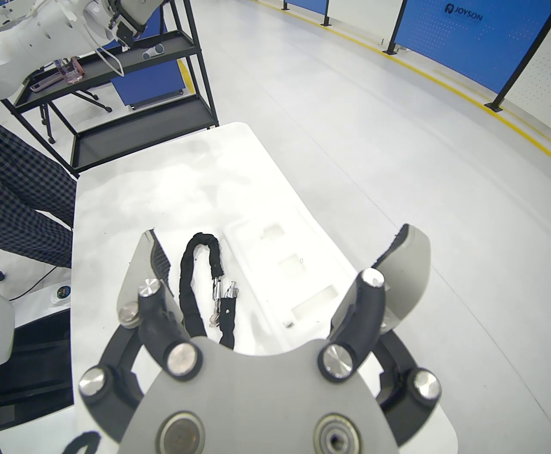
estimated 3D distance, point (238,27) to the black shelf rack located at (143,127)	333.8 centimeters
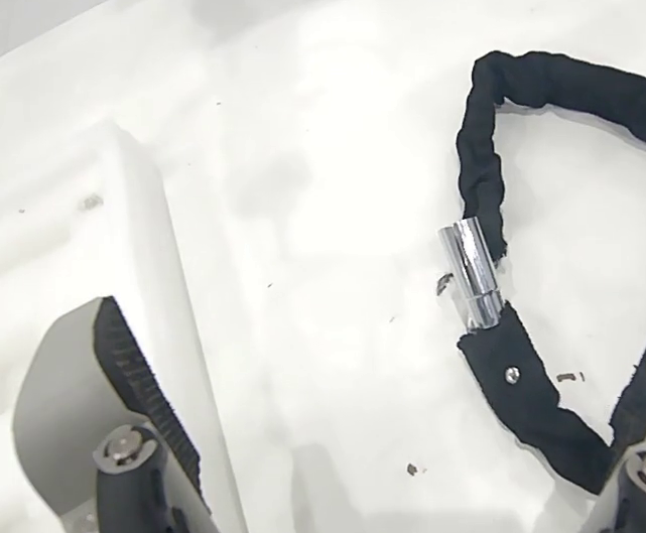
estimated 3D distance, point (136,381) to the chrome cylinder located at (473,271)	15.3 centimeters
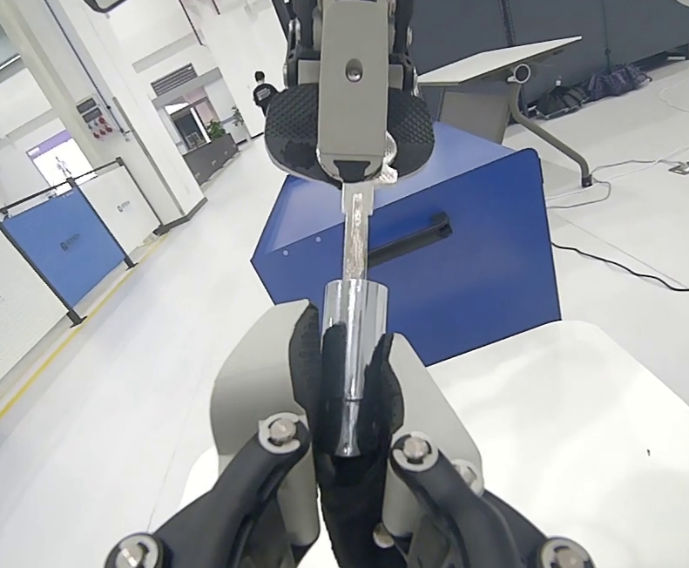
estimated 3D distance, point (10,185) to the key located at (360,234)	730.5 centimeters
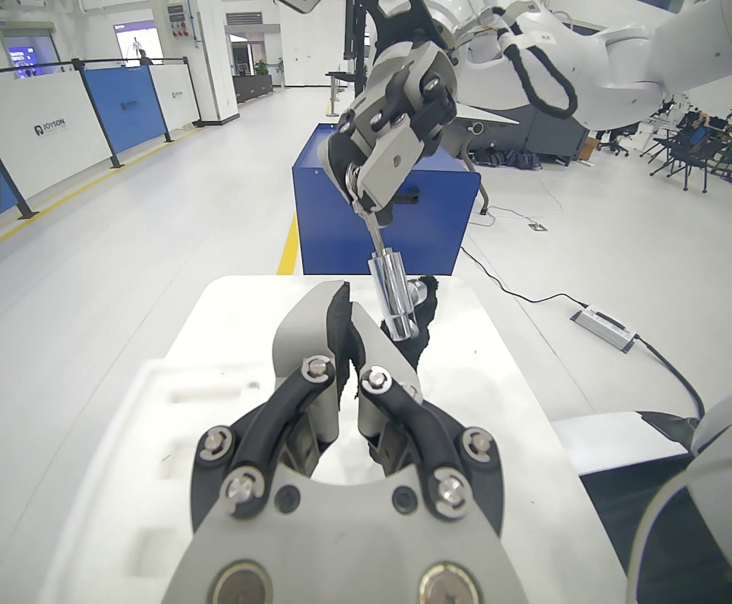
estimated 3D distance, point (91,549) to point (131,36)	705.4 centimeters
